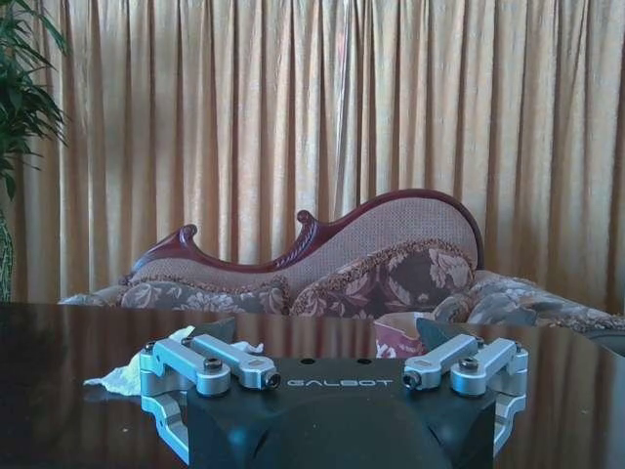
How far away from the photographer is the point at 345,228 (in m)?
1.756

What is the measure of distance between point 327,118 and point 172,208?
109.7 centimetres

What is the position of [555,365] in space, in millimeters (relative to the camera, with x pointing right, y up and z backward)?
(272, -143, -420)

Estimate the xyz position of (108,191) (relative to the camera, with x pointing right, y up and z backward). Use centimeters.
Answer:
(-125.8, 28.0, -238.3)

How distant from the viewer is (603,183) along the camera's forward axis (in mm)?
2139

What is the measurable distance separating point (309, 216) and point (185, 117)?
112.9 centimetres

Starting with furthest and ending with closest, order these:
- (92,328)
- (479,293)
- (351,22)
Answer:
1. (351,22)
2. (479,293)
3. (92,328)

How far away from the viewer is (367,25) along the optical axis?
2215mm

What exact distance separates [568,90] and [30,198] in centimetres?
330.6

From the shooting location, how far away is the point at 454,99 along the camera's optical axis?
2.195 metres

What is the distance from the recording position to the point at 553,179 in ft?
7.122

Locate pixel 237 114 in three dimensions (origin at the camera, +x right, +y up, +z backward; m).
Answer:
(-0.429, 0.733, -2.293)

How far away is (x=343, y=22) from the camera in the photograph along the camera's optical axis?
2196 millimetres

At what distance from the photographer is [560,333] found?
53.5 cm

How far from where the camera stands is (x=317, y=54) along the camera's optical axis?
220.9cm

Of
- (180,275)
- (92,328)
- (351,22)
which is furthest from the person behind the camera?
(351,22)

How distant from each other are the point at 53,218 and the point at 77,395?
2.528 meters

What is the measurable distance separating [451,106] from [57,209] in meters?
2.506

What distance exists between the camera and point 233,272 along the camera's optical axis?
1.743 meters

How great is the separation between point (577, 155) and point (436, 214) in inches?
45.10

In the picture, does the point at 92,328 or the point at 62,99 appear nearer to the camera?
the point at 92,328

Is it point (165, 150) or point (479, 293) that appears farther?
point (165, 150)

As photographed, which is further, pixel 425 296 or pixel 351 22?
pixel 351 22
